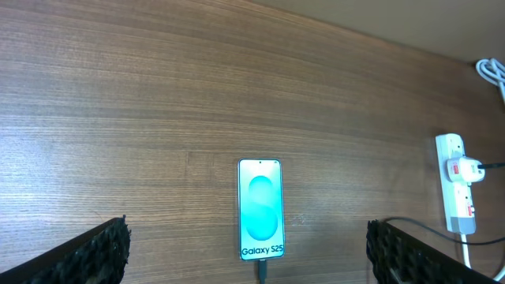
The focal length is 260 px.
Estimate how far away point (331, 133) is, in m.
0.47
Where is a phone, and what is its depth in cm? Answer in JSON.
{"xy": [260, 173], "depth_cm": 39.4}
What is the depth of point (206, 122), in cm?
39.0
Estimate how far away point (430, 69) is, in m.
0.61
